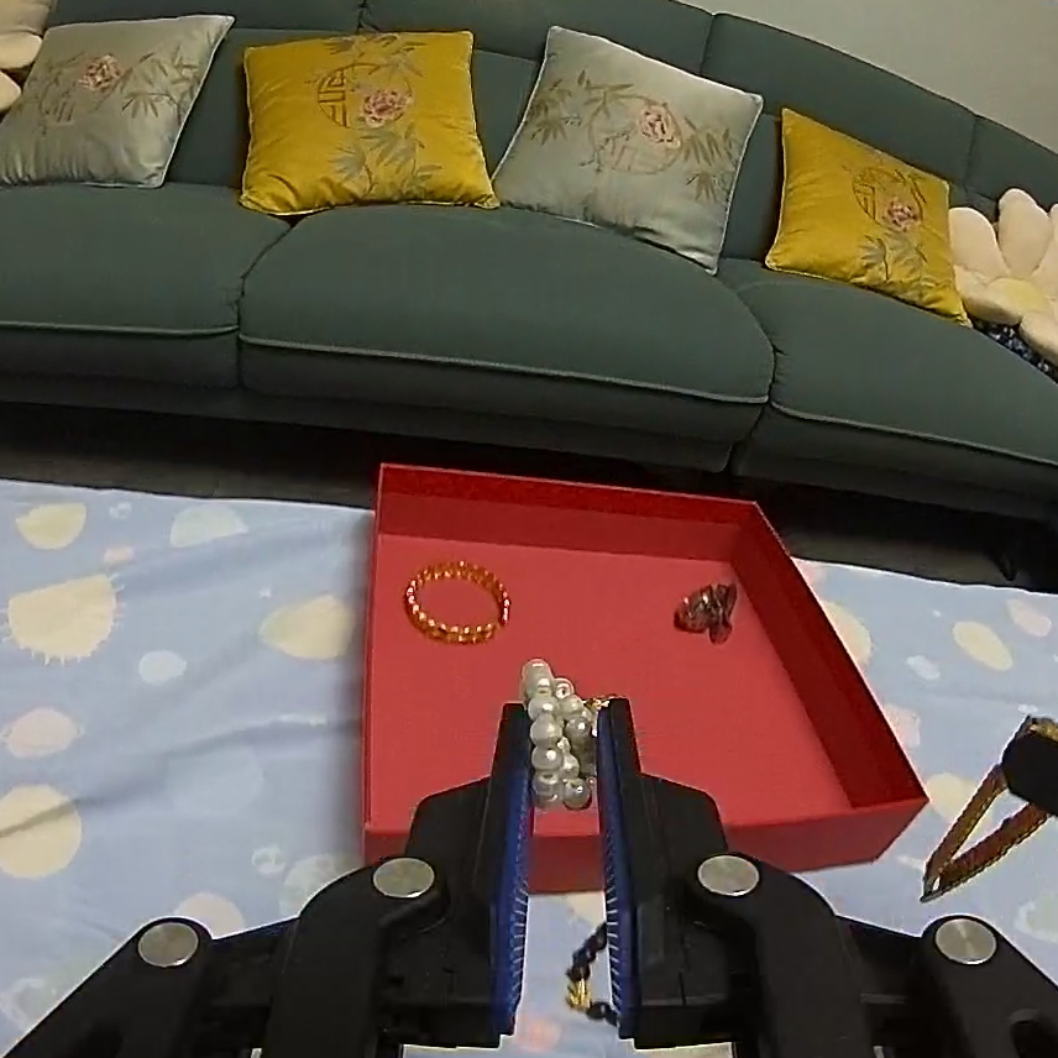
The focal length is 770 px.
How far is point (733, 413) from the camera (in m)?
1.015
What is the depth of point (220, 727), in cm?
30.4
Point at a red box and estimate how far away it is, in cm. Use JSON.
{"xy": [769, 722], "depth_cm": 39.3}
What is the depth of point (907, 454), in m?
1.069
